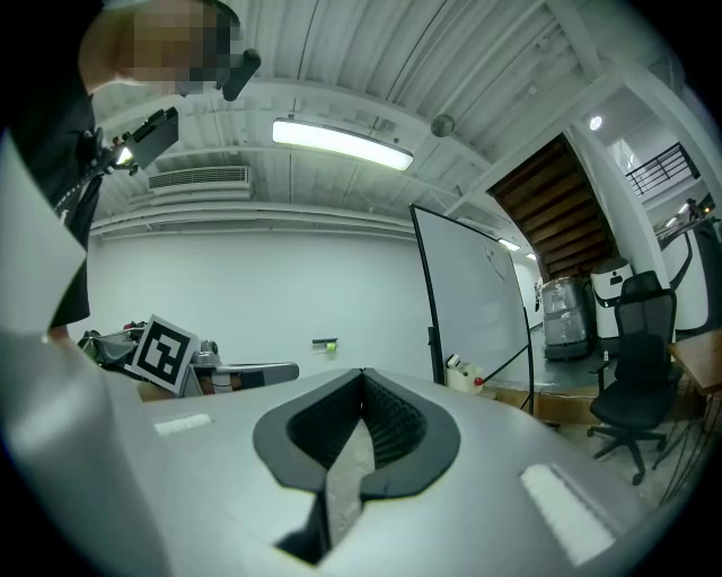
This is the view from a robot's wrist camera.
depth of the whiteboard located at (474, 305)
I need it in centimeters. 79.1 cm.
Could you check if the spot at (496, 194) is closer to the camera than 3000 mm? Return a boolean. True
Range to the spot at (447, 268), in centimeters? 76.7 cm.
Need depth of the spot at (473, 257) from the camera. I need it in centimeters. 91.4 cm.
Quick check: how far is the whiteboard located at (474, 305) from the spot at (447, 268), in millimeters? 257 mm.
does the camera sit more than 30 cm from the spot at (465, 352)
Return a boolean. True
